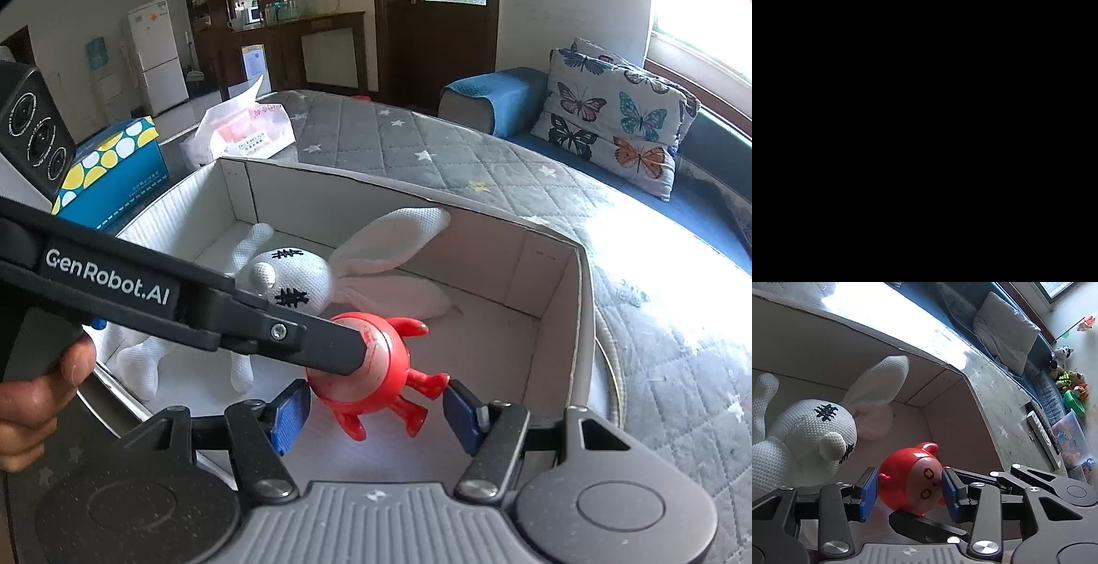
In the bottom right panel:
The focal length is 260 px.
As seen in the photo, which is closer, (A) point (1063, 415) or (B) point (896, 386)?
(B) point (896, 386)

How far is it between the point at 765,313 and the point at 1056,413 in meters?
2.212

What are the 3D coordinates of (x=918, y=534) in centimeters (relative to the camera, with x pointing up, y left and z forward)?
(-7.0, 0.4, 15.0)

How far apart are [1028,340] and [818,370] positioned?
202.7cm

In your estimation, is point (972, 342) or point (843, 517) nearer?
point (843, 517)

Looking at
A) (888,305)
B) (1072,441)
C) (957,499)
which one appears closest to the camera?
(957,499)

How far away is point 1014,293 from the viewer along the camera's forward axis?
2.028 m

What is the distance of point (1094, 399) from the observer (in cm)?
196.3

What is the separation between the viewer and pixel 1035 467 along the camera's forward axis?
1.571 ft

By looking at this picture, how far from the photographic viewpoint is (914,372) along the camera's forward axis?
0.239 meters

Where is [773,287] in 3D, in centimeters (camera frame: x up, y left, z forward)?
(15.1, 16.8, 21.9)

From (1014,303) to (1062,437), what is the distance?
3.903ft

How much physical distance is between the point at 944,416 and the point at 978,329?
169.3 cm

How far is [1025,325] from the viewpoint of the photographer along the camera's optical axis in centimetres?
181.3

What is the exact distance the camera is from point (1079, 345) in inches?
86.58

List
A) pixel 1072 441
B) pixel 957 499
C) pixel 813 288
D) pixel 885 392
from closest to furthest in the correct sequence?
pixel 957 499, pixel 885 392, pixel 813 288, pixel 1072 441

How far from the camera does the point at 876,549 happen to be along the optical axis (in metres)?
0.060

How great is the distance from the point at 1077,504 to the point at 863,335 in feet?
0.682

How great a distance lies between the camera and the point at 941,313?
1.515 meters

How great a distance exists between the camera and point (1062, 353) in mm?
2228

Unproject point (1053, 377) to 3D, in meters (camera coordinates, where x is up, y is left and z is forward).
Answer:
(0.422, -1.238, 2.220)

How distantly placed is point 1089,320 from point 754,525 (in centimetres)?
279.9
